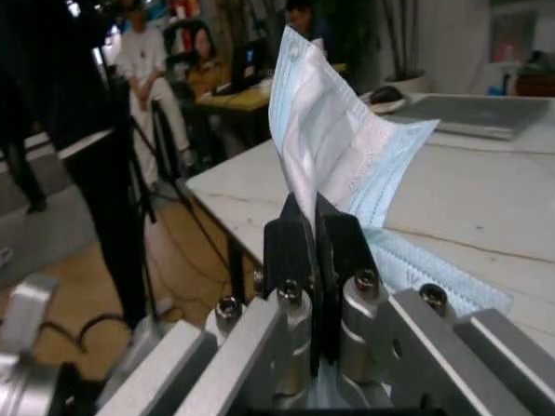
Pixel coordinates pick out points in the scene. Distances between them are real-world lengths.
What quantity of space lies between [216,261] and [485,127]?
166.9cm

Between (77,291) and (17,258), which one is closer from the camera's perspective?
(77,291)

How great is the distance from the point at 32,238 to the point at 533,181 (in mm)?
3864

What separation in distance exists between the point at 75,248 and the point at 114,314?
1148mm

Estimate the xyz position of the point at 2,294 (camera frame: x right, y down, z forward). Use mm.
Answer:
(-2114, 500, 2268)

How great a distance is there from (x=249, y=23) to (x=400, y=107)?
3203 mm

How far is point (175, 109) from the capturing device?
2.990 meters

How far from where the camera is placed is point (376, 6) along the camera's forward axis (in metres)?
2.862

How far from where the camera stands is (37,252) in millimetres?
2724

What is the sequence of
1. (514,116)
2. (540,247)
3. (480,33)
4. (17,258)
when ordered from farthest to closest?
1. (17,258)
2. (480,33)
3. (514,116)
4. (540,247)

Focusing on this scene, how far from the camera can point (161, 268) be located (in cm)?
207.0

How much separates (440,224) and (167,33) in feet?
10.282

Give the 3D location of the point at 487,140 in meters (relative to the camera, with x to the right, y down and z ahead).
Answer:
(0.447, -0.107, 0.643)

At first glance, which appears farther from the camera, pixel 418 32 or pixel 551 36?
pixel 418 32

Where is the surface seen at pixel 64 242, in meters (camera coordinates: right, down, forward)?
(-2.010, 0.243, 2.799)

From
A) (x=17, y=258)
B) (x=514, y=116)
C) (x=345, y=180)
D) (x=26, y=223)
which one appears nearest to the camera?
(x=345, y=180)

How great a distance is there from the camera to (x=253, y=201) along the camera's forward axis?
26.80 inches

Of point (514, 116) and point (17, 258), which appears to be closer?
point (514, 116)

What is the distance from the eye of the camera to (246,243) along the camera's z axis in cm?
55.4

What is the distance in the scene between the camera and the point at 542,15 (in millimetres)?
1919

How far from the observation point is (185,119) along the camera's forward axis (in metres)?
3.049

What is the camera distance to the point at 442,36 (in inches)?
96.86

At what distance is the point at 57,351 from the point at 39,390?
1819 mm
